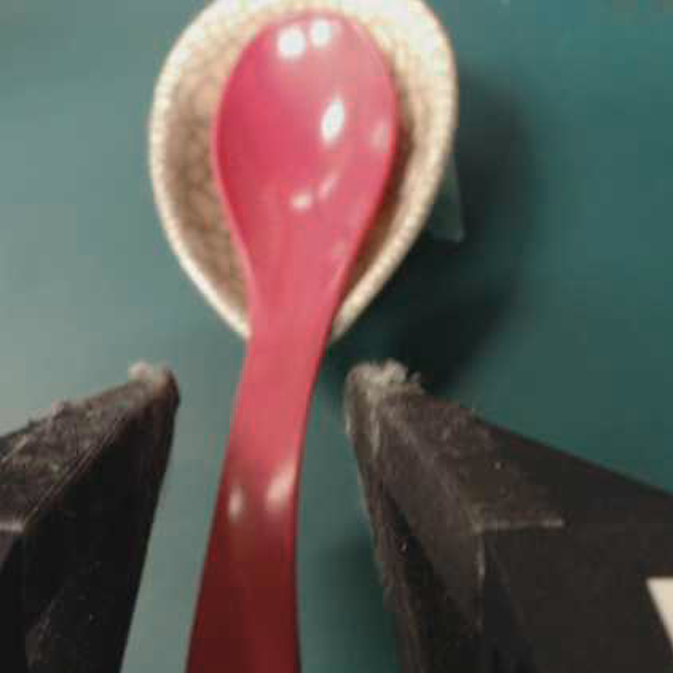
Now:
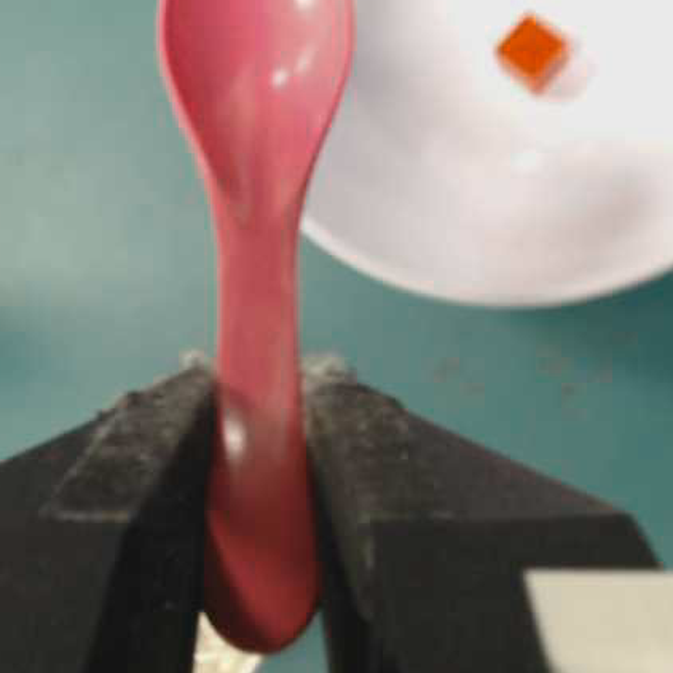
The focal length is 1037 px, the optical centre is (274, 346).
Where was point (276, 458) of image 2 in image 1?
moved
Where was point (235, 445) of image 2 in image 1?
moved
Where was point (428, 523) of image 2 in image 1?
on the gripper
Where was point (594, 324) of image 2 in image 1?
out of view
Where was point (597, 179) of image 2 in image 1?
out of view
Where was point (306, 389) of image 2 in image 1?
moved
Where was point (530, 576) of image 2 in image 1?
on the gripper
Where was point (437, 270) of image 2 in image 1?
out of view
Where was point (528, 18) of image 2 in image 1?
out of view
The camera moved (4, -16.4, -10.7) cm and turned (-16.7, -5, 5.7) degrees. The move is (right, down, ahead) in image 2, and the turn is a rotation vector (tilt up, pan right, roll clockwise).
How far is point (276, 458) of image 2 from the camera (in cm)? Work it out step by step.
Match in image 1: it moved, so can't triangulate
Depth ~ 14.7 cm
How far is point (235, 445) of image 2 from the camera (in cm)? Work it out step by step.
Match in image 1: it moved, so can't triangulate
Depth ~ 14.8 cm
